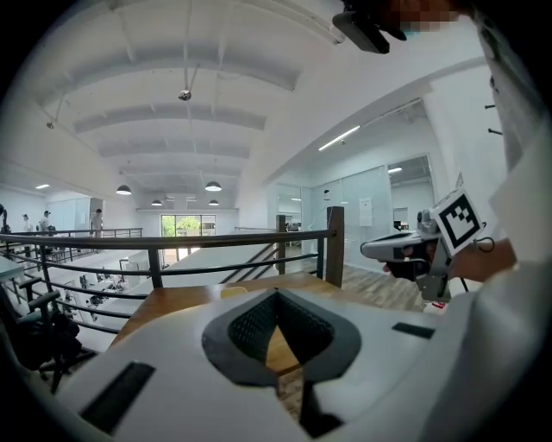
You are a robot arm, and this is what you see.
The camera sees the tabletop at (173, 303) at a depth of 0.46m.
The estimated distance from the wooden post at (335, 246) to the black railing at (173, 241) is 1.54m.
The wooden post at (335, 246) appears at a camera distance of 1.42m.
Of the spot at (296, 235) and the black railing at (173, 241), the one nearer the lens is the black railing at (173, 241).
